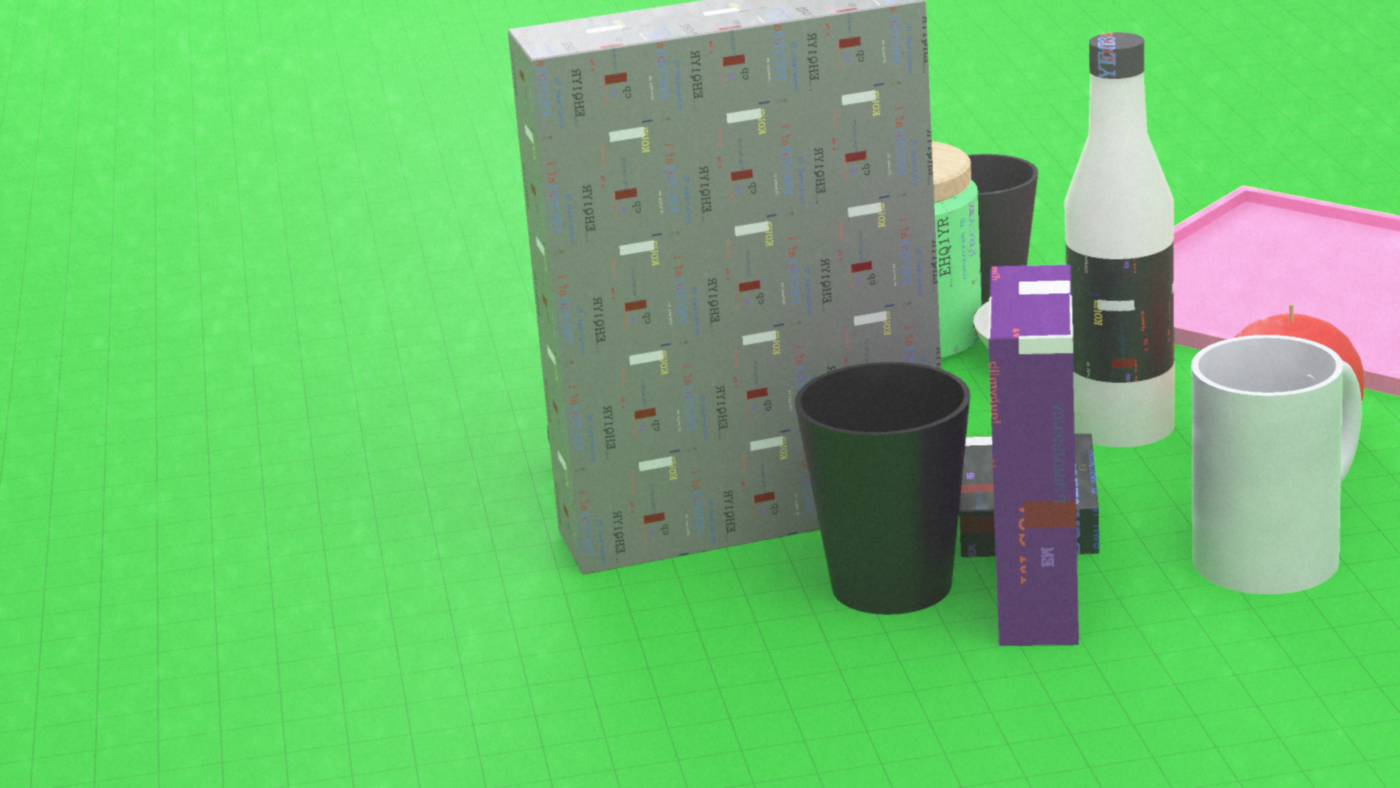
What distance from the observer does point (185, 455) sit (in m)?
1.744

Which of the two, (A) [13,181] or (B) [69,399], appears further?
(A) [13,181]

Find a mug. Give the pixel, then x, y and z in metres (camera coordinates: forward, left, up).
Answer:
(1270, 461), at (1.462, -0.285, -0.034)

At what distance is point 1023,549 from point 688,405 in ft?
0.681

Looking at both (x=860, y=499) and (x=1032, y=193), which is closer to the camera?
(x=860, y=499)

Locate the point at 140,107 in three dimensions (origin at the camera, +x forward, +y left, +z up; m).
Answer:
(2.368, 0.452, 0.232)

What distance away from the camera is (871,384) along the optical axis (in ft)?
5.009

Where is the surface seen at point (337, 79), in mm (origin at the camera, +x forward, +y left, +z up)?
(2398, 297, 258)

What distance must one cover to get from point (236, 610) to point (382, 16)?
1092 millimetres

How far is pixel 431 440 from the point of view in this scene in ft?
5.702

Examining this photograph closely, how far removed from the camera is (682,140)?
4.876ft

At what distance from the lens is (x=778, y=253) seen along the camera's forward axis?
5.002 feet

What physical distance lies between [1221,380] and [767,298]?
0.239m

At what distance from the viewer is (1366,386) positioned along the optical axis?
171.0 cm

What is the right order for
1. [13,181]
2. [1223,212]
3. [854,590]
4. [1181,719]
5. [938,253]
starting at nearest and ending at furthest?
1. [1181,719]
2. [854,590]
3. [938,253]
4. [1223,212]
5. [13,181]

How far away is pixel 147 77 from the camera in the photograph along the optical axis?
244.1 centimetres

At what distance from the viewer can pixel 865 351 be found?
1560 mm

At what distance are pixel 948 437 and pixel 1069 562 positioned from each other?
87mm
